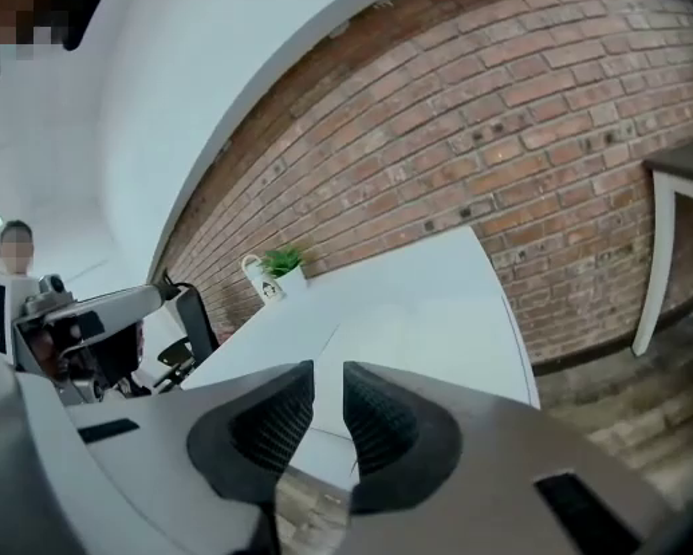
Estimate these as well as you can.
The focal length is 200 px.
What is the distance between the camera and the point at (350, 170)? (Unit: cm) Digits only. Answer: 59.4
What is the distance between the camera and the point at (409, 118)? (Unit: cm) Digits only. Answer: 46.3
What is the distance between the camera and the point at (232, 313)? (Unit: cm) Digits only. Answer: 136.3
